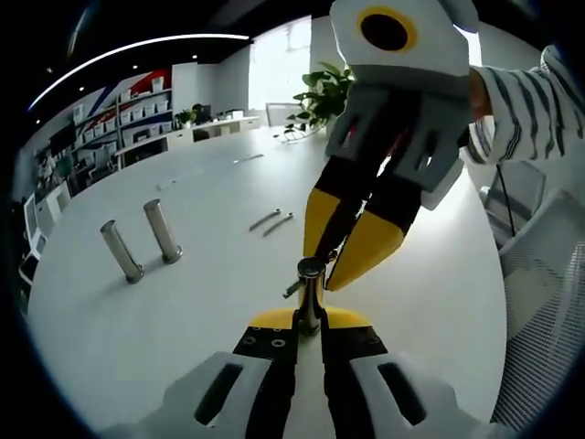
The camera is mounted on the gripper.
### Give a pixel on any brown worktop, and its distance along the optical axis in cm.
Not in frame.

